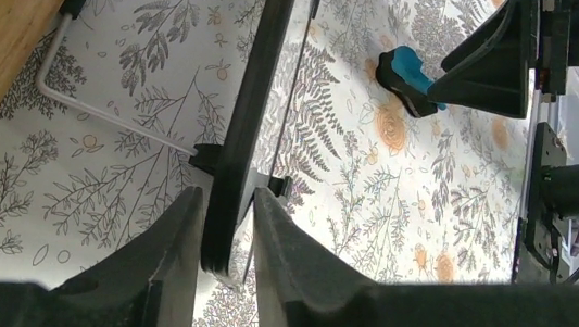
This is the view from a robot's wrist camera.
1. In this picture, how far from the camera is the spot at pixel (527, 147) (m)? Just the number.
0.640
2. Report the depth value at the spot at pixel (376, 243). (in m) Just the number.
0.394
3. Tell me by how much the spot at pixel (536, 171) is farther from the camera than the spot at pixel (57, 158). (in m) Just the number.
0.397
4. Could you check which is nearer to the camera, the spot at pixel (79, 180) or the spot at pixel (443, 80)?
spot at pixel (79, 180)
5. Not the pixel distance, the real one: how far is the spot at pixel (536, 171) from the spot at pixel (79, 180) (m)? Just the number.
0.572
6. distance from camera to the spot at pixel (23, 277) (m)? Just the number.
0.211
